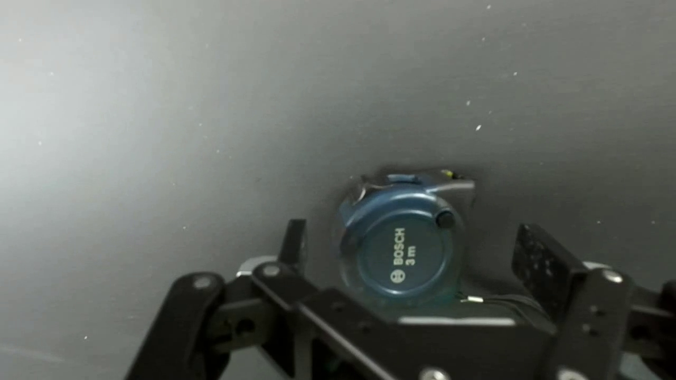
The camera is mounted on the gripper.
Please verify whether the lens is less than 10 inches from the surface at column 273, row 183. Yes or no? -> Yes.
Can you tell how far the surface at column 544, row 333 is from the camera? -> Approx. 3.7 inches.
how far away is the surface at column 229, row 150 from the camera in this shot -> Approx. 7.2 inches.
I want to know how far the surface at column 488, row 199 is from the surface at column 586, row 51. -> Approx. 3.1 inches.
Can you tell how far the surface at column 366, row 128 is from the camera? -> Approx. 7.2 inches.
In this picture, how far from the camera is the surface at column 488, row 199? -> Approx. 7.7 inches.
